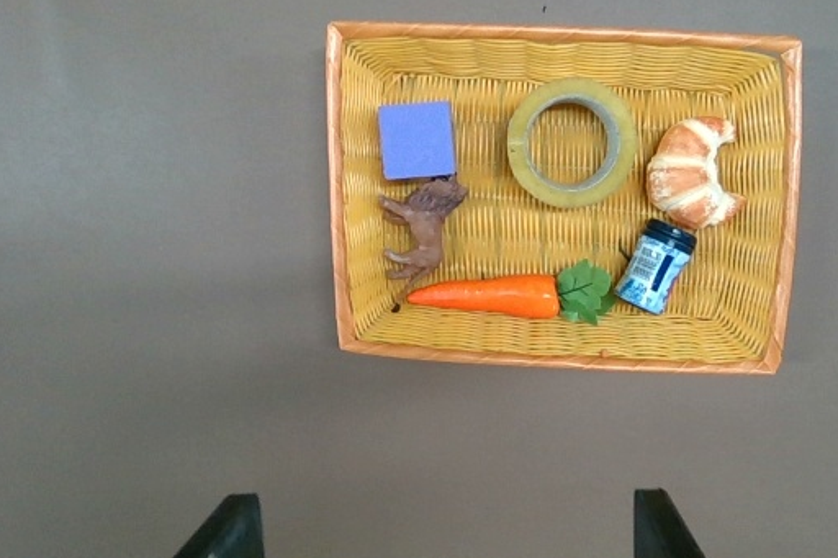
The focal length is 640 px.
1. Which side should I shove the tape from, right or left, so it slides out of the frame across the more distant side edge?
right
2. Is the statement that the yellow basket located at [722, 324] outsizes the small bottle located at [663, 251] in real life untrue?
no
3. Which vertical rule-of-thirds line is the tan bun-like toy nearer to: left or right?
right
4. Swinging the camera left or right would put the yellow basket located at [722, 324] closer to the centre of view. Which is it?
right
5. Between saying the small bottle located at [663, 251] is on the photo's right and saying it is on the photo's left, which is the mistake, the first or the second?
the second
